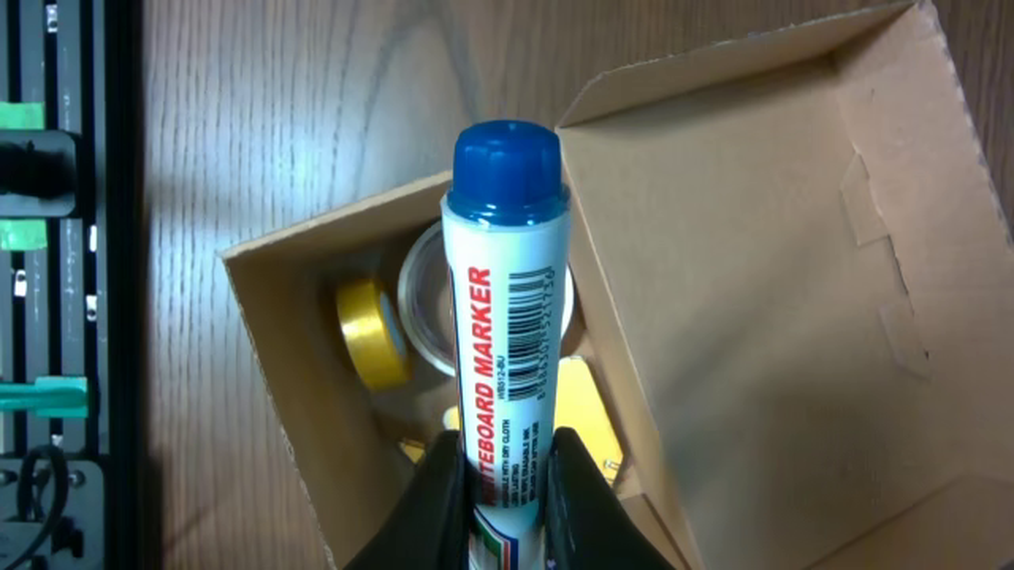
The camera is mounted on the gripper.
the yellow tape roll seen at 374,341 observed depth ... 10 in
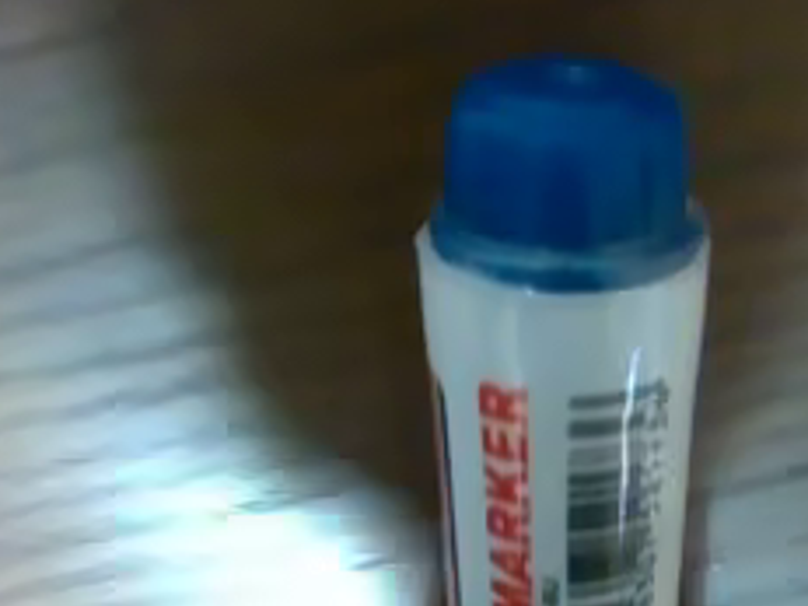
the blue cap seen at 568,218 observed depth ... 2 in
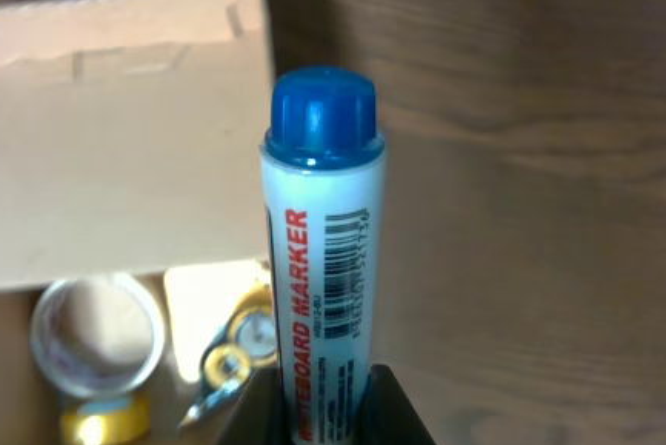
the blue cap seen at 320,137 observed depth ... 2 in
